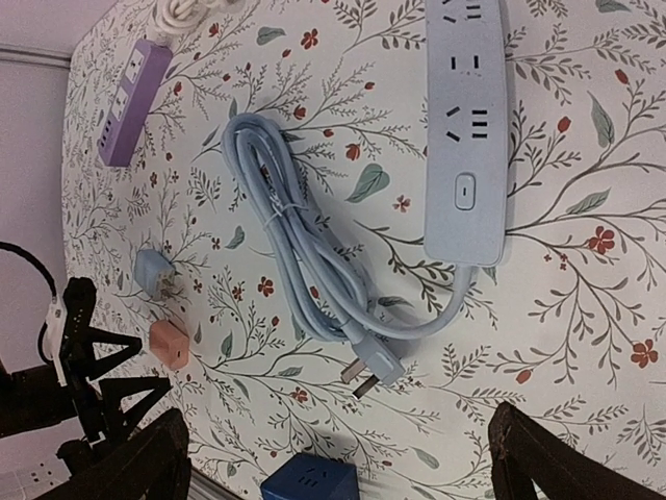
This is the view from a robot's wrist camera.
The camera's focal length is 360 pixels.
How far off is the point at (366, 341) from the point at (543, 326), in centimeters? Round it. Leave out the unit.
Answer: 11
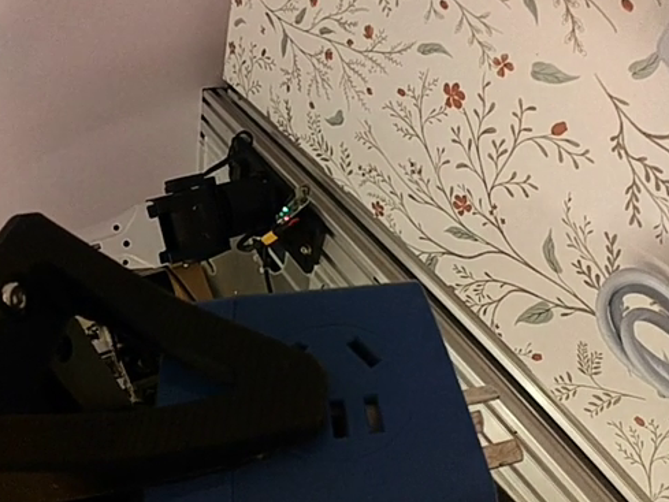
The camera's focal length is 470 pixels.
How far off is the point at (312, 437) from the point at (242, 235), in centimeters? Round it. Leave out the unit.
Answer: 45
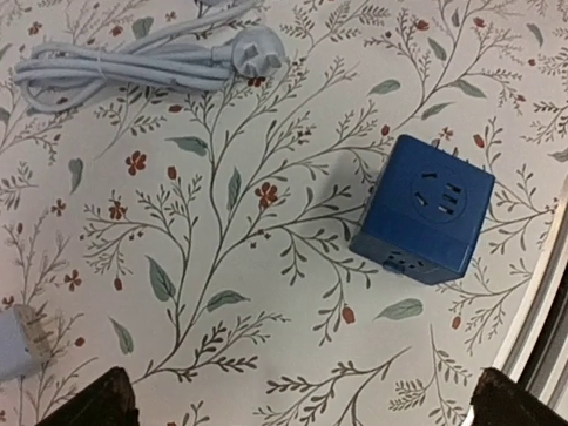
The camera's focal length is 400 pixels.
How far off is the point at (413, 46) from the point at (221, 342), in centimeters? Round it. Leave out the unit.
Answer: 26
